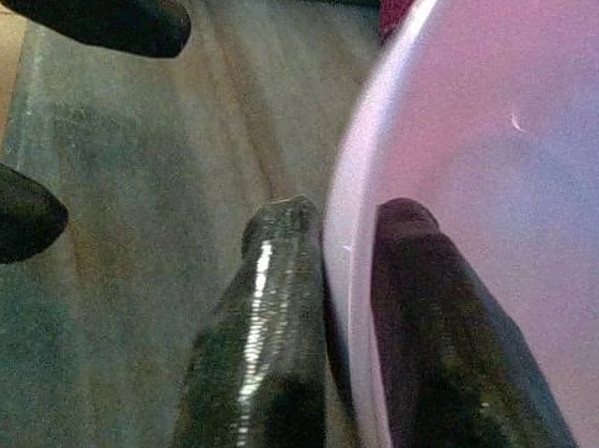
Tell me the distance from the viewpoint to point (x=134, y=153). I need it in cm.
14.8 centimetres.
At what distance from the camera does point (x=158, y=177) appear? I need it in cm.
14.4 centimetres.
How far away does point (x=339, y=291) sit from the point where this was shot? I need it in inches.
2.8 inches.
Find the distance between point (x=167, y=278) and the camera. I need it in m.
0.127 metres.
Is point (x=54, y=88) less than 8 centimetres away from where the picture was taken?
Nope.
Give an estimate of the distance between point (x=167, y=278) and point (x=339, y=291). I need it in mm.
69 millimetres.
